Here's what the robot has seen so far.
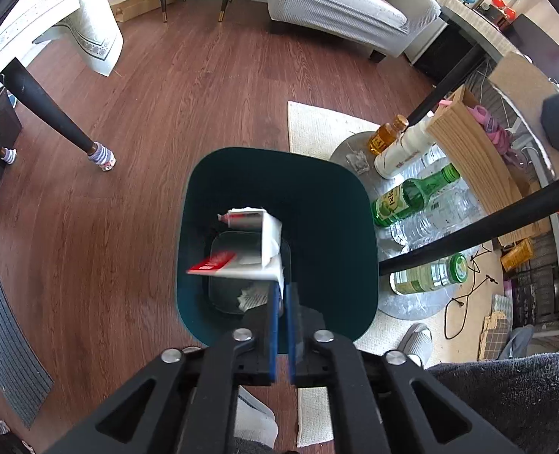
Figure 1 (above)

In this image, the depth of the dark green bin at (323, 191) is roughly thirty-four centimetres.
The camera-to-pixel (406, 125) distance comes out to forty-two centimetres.
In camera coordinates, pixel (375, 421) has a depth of four centimetres.
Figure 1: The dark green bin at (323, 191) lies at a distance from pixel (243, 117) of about forty-two centimetres.
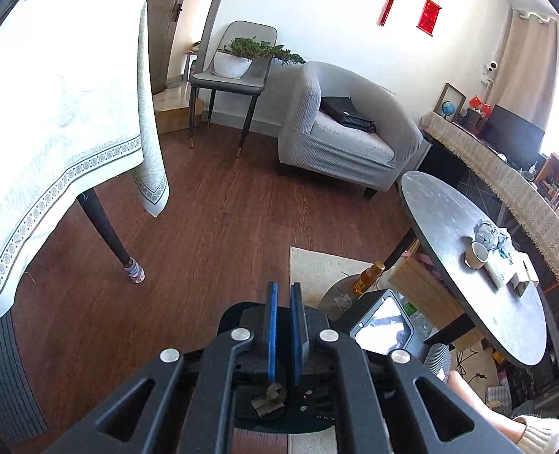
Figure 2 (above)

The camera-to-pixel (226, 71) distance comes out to one hundred eight centimetres.
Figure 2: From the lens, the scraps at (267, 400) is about forty-seven centimetres away.
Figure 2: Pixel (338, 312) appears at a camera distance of fifty-nine centimetres.
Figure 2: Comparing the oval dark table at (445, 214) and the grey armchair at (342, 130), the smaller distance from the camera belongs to the oval dark table.
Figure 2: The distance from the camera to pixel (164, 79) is one hundred ninety-nine centimetres.
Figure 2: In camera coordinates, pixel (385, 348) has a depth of sixteen centimetres.
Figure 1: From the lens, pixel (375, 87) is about eighty-six centimetres away.
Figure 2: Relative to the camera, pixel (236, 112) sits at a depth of one hundred fifty-seven centimetres.
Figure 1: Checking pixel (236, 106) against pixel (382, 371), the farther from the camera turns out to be pixel (236, 106).
